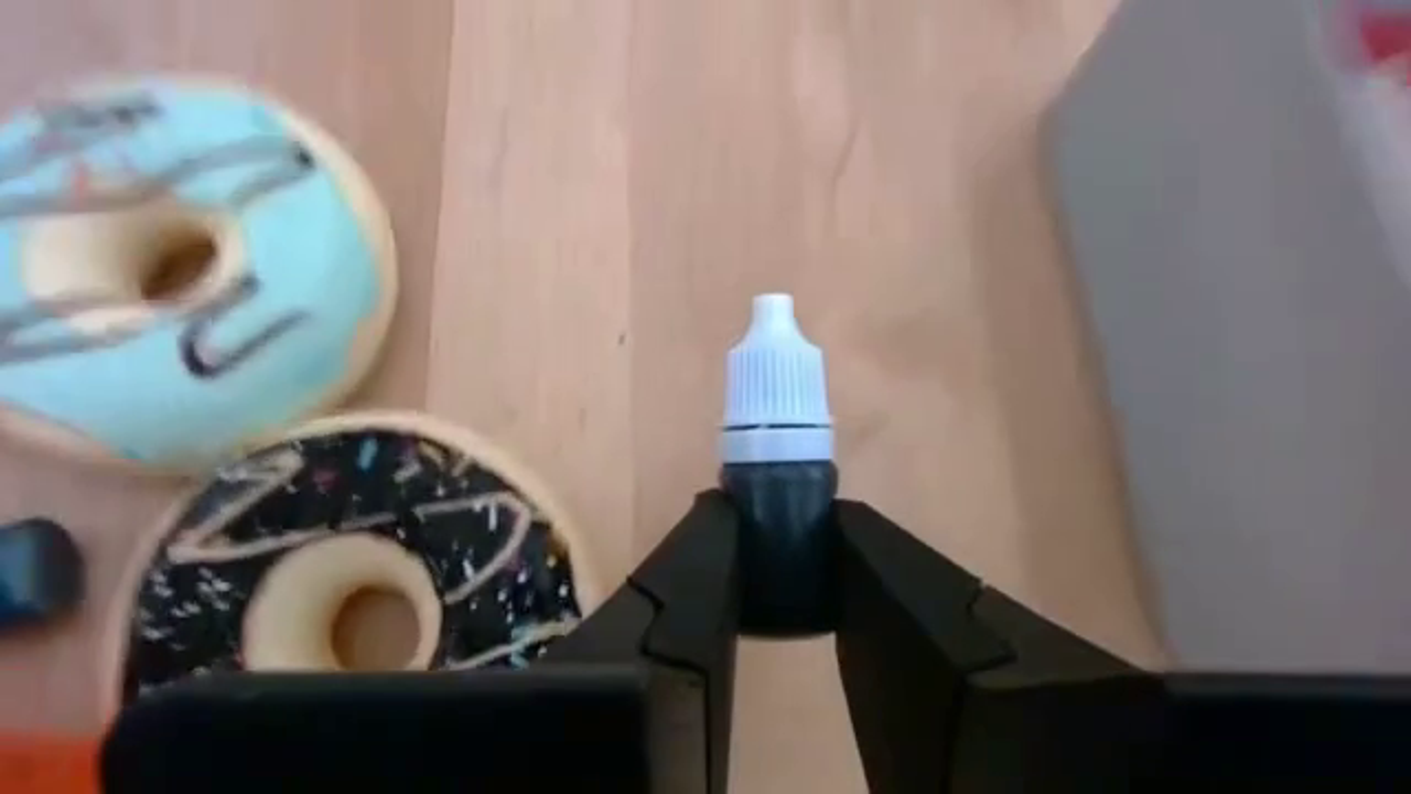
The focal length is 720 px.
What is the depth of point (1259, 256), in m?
0.135
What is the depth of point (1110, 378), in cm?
17.8
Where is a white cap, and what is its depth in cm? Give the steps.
Pixel: (777, 431)
Edge pixels: (726, 378), (825, 378)
Apparent size = 825 − 726 = 99 px
Real size ≈ 1.4 cm
Distance from the camera = focal length × real size / apparent size = 720 × 1.4 / 99 = 10.2 cm
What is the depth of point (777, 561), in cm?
9.4
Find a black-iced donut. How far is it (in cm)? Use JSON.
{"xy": [380, 481], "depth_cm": 12.4}
